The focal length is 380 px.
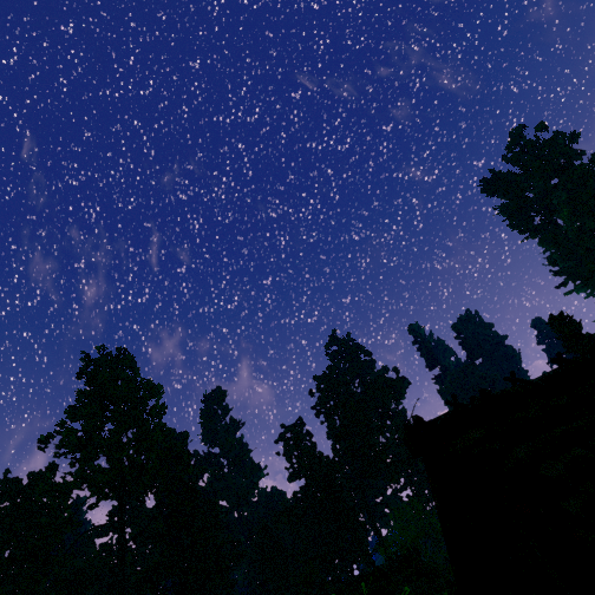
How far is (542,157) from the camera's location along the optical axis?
75.9 meters

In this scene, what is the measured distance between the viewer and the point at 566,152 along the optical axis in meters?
70.3

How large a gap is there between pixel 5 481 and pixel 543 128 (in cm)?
10950

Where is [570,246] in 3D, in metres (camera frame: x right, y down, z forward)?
(55.97, -10.34, 73.81)

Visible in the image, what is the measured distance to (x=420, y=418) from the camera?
917 cm

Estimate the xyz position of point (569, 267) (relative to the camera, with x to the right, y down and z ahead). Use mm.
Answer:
(54822, -5895, 72553)

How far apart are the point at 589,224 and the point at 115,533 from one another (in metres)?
101

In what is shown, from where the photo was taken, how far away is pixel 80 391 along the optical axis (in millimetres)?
56183

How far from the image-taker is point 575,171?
6587 cm

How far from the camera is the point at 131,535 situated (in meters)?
53.2

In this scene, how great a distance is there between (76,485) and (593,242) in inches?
3454

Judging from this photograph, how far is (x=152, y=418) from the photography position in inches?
2287

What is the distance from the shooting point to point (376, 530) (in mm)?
56295

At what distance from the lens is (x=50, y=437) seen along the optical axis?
166 ft

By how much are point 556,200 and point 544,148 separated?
1141 cm

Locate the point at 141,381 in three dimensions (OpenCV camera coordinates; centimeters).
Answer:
(-2447, 1348, 6117)
